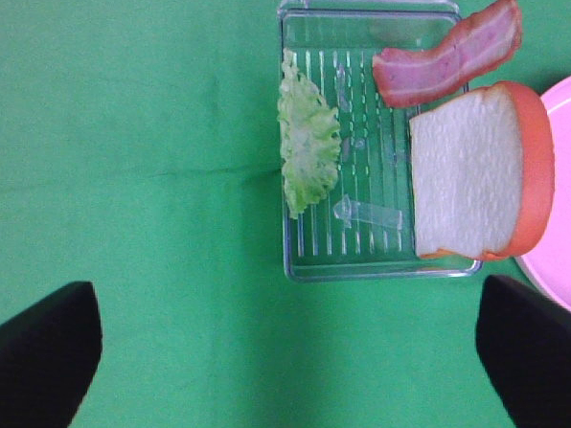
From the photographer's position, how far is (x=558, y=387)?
9.2cm

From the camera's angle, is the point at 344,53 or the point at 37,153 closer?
the point at 37,153

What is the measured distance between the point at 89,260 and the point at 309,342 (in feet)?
0.555

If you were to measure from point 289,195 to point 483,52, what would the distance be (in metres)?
0.160

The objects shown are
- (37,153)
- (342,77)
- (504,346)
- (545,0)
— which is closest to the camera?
(504,346)

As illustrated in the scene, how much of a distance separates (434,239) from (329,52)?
0.168 metres

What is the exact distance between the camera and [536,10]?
39.7 centimetres

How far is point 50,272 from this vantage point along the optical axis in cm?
33.7

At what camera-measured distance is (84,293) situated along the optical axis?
0.370 ft

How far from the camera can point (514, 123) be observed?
0.244 metres

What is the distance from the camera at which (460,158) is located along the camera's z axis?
298 millimetres

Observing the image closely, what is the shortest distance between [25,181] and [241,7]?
0.208 meters

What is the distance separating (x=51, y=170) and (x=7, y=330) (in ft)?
0.916

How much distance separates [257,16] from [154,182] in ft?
0.504

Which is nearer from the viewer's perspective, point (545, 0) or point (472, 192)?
point (472, 192)

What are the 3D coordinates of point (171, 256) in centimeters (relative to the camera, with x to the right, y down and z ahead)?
(-8.3, 3.0, 34.8)

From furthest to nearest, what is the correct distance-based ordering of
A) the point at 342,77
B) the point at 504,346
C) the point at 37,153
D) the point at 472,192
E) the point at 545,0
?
the point at 545,0 → the point at 342,77 → the point at 37,153 → the point at 472,192 → the point at 504,346

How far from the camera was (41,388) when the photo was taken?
0.097 metres

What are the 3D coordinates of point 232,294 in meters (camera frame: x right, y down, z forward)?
(-0.039, 0.059, 0.351)

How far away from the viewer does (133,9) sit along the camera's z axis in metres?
0.358

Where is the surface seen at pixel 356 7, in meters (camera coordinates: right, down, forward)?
(0.052, -0.152, 0.341)

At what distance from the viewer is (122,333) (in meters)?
0.341
